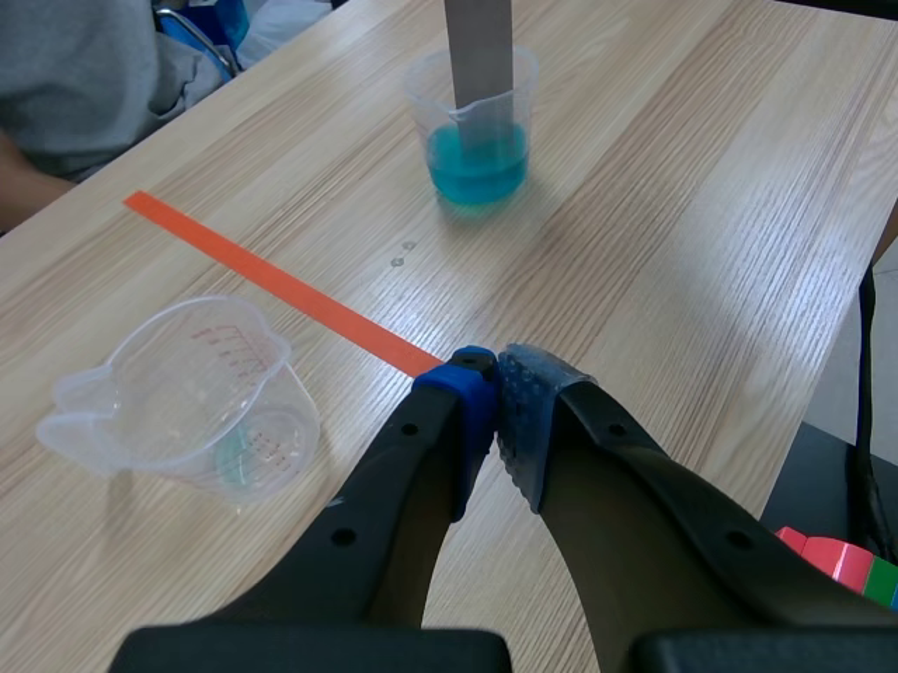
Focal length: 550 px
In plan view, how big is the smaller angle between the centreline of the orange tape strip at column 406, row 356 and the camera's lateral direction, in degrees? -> 36 degrees
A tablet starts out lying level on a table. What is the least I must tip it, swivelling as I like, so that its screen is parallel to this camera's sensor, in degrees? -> 36 degrees
